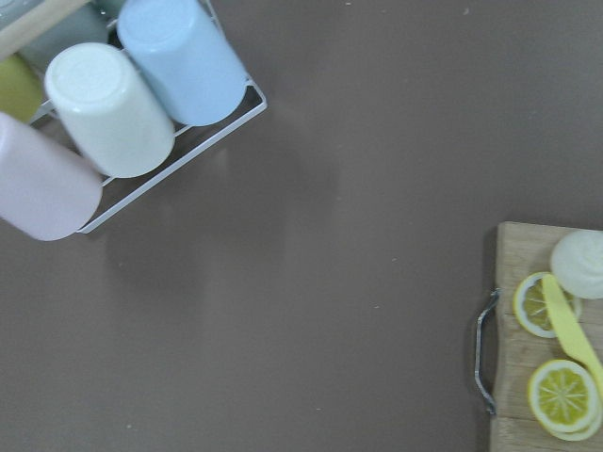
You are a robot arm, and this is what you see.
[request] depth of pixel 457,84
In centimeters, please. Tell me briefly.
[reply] Close to 42.7 cm.
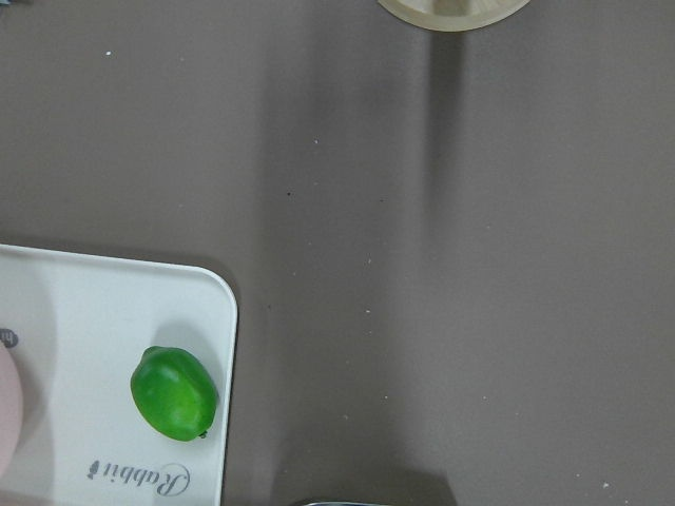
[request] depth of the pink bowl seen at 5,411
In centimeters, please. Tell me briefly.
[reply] Close to 33.3 cm.
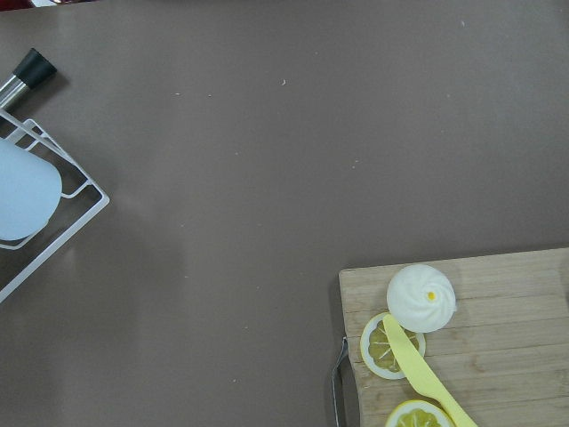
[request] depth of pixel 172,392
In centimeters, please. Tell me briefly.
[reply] Close to 38.1 cm.
